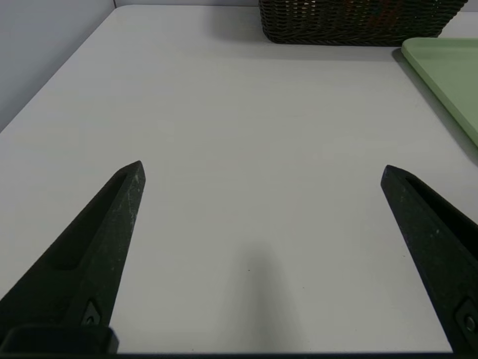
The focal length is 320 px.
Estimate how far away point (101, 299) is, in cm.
8.0
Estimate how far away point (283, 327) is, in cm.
17.1
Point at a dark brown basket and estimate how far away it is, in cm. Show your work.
Position in the image: (363, 23)
Edges: (262, 22), (446, 22)
Size in the image = 446 - 262 = 184 px
Physical size: about 23.7 cm
Depth = focal length * physical size / size in the image = 320 * 23.7 / 184 = 41.2 cm
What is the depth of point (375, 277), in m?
0.192
